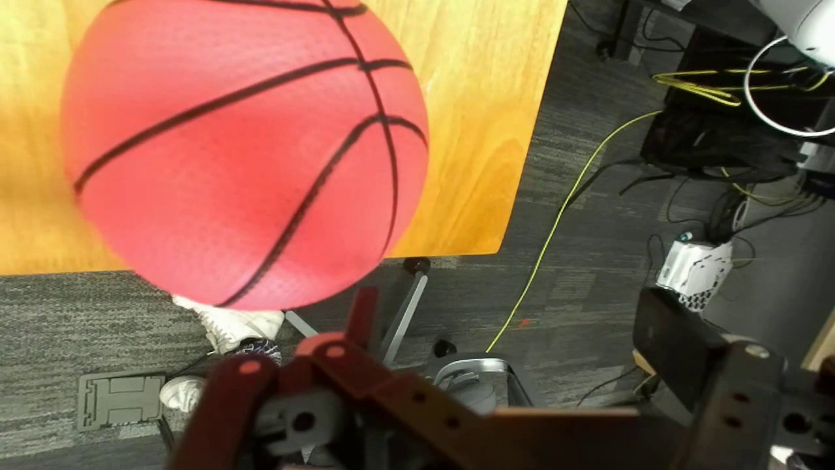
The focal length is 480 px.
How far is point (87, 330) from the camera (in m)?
1.116
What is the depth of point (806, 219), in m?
2.710
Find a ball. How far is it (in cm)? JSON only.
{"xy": [244, 132], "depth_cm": 12.2}
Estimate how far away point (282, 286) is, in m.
0.147
